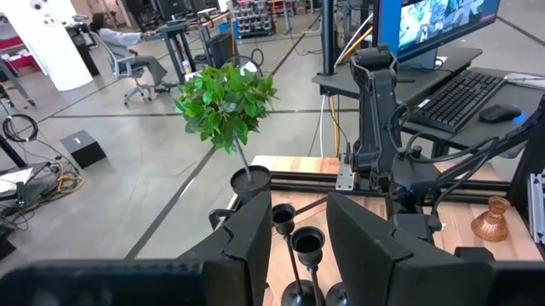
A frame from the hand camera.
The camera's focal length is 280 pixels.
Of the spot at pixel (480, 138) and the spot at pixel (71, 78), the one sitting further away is the spot at pixel (71, 78).
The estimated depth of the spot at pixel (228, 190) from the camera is 2.29 m.
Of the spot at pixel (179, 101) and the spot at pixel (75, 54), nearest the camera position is the spot at pixel (179, 101).
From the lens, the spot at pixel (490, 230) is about 0.63 m away.
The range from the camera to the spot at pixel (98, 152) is 3.06 m.
